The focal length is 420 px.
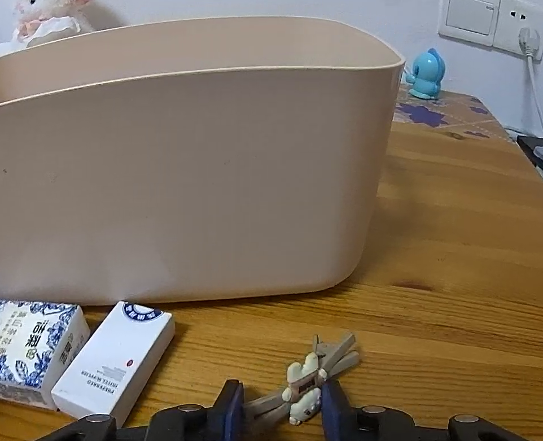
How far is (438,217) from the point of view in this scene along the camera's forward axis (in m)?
0.28

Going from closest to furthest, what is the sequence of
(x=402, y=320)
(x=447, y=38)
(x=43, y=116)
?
(x=43, y=116), (x=402, y=320), (x=447, y=38)

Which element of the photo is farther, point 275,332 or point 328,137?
point 275,332

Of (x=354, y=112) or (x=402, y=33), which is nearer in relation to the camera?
(x=354, y=112)

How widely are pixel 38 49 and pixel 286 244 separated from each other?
278 mm

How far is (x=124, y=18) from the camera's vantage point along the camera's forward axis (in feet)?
2.00

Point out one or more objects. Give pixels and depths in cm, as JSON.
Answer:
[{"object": "little clips", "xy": [305, 387], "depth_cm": 15.7}]

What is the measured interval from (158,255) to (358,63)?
165 millimetres

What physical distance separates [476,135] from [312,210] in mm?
352

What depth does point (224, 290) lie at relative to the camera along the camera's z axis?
196 mm

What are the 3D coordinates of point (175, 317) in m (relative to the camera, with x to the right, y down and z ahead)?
(-0.048, 0.047, 0.201)

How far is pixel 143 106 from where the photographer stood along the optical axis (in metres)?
0.14

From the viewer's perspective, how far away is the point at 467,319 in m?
0.20

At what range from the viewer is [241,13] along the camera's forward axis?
589 millimetres

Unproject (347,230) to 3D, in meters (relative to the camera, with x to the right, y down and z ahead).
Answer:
(0.034, 0.004, 0.187)

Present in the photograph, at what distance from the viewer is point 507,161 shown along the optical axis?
37.9 centimetres

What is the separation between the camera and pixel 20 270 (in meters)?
0.18

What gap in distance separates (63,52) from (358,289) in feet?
0.96
